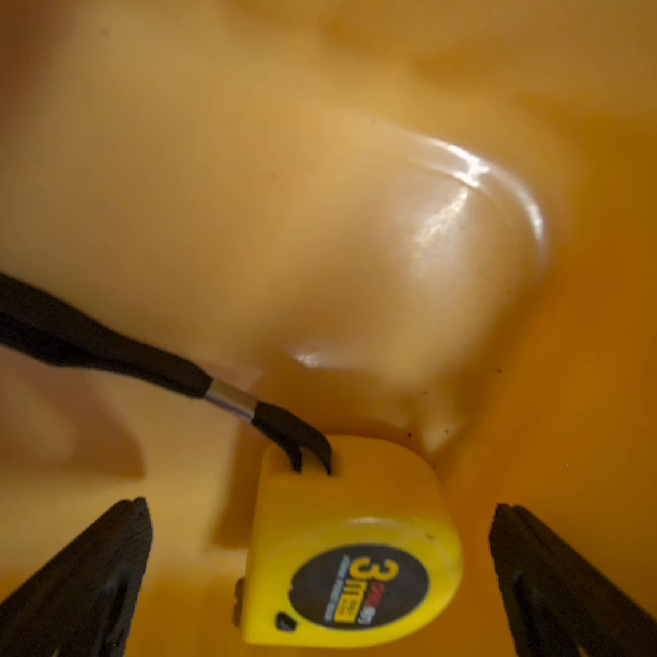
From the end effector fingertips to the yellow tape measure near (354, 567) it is 1.1 centimeters.
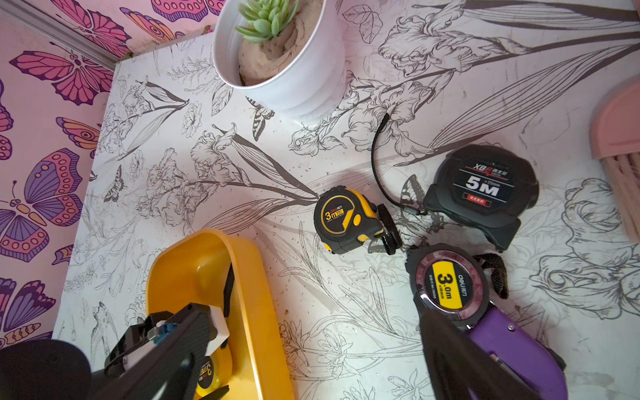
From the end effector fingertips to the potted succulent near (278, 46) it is 21.9 centimeters.
